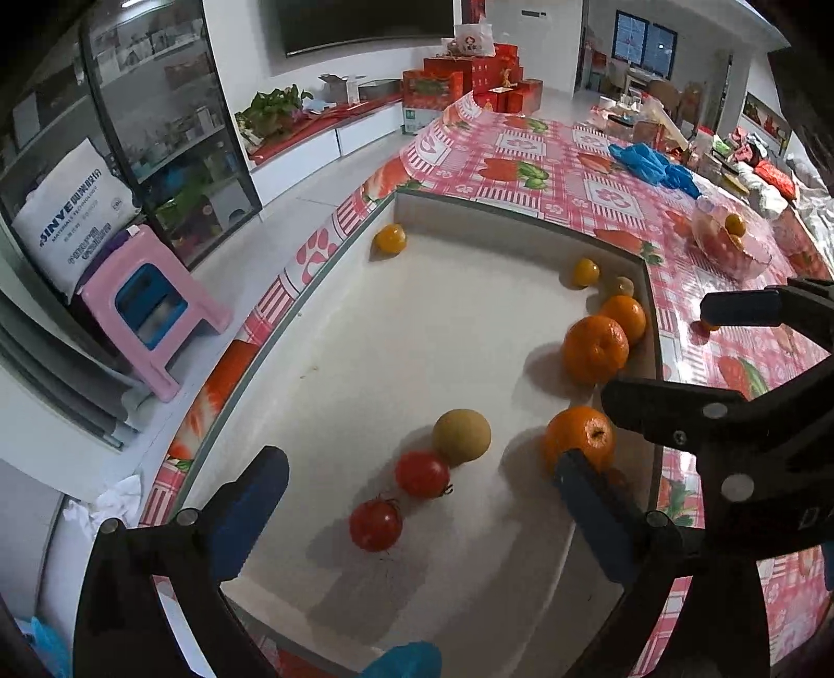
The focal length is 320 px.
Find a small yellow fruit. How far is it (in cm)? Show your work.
Pixel: (390, 238)
Endpoints: (378, 250), (404, 230)
Span in pixels = sqrt((404 - 378)^2 + (250 - 230)^2) = 33 px
Actual span: about 2.5 cm
Depth = focal length * actual span / span in pixels = 320 * 2.5 / 33 = 24.2 cm
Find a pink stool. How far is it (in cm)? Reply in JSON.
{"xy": [151, 308], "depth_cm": 90.9}
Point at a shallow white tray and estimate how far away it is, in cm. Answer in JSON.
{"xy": [396, 334], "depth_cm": 20.4}
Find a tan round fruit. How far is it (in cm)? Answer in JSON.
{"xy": [462, 436], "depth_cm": 14.3}
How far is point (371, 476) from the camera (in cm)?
15.5
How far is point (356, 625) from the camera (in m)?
0.112
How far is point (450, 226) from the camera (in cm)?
24.5
